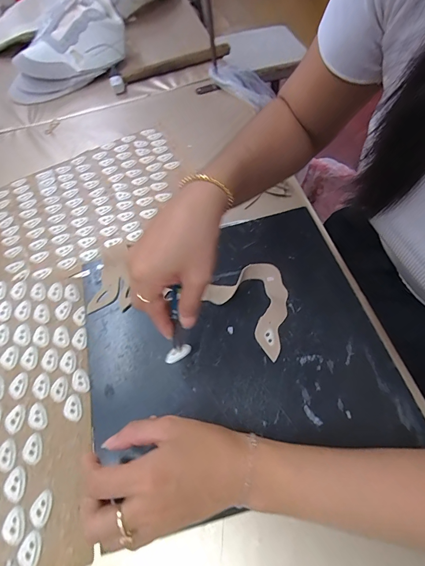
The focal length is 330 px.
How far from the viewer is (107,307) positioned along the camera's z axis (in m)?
0.391

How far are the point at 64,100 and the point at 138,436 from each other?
2.257 ft

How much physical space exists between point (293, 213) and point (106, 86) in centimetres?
51.0

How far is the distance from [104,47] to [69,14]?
0.293 ft

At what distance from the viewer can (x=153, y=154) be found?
556mm

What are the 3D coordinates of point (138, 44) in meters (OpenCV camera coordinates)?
(-0.173, -0.557, 0.777)

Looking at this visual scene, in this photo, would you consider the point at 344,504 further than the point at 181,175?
No

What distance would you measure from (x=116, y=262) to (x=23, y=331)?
0.430ft

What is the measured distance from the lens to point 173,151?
1.824 ft

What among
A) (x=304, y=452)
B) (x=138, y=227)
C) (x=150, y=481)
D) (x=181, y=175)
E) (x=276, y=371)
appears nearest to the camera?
(x=150, y=481)

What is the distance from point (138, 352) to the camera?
36.1 cm

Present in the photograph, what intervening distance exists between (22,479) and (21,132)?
0.589m

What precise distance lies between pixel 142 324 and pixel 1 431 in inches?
6.63

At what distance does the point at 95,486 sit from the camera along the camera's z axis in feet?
0.761

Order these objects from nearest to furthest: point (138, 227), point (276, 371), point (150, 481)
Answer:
1. point (150, 481)
2. point (276, 371)
3. point (138, 227)

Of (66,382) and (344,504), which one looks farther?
(66,382)

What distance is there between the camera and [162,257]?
0.864 feet

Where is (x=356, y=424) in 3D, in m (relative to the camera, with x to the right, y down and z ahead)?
(0.133, 0.130, 0.307)

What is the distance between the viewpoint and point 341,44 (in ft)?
0.890

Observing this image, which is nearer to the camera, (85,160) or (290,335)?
(290,335)

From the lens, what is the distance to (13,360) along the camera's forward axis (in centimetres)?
36.3

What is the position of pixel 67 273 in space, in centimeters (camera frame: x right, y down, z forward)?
(-19.4, -1.3, 44.6)

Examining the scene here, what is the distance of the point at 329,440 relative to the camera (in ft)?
0.985
